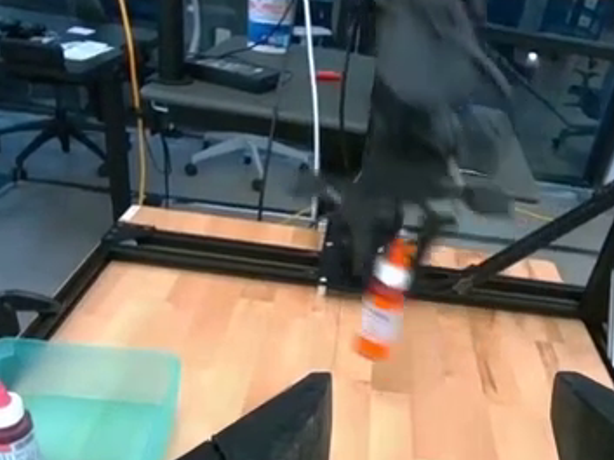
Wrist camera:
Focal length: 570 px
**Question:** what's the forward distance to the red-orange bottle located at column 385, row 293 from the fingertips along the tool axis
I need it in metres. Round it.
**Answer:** 0.36 metres

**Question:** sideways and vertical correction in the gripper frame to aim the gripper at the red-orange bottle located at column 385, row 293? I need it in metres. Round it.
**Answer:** 0.01 metres to the left, 0.11 metres down

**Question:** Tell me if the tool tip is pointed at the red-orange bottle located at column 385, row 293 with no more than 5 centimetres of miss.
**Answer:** no

